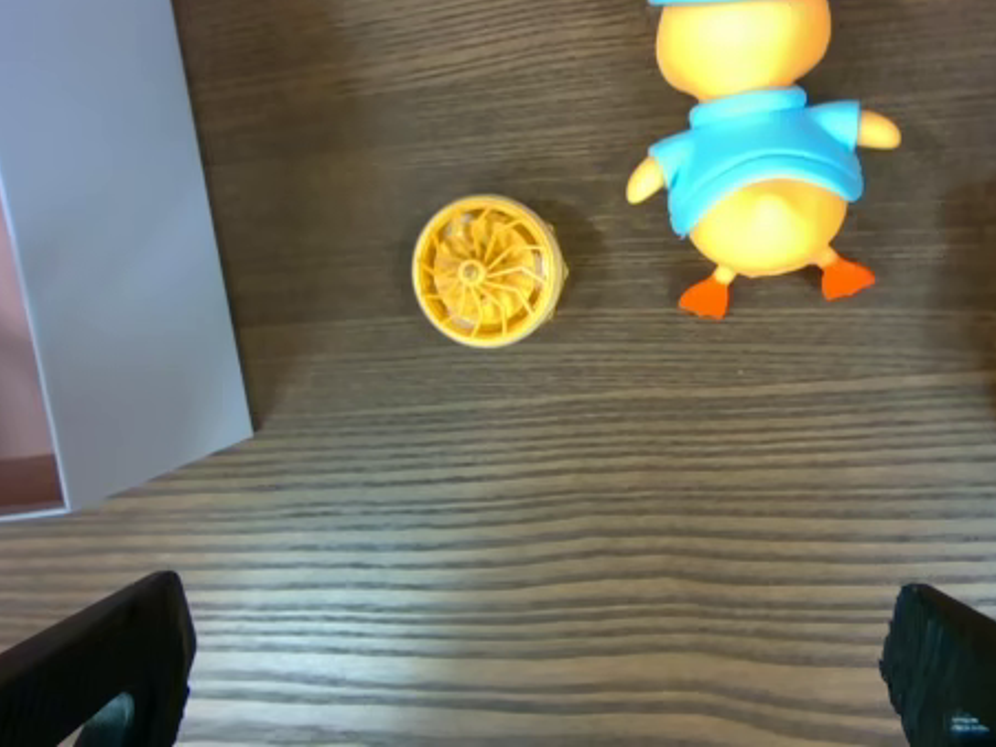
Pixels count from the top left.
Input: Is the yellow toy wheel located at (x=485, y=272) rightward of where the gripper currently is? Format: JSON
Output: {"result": false}
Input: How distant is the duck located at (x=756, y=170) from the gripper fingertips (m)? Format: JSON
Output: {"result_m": 0.143}
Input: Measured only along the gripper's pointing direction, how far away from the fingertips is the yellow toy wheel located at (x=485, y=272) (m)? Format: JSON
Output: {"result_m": 0.157}
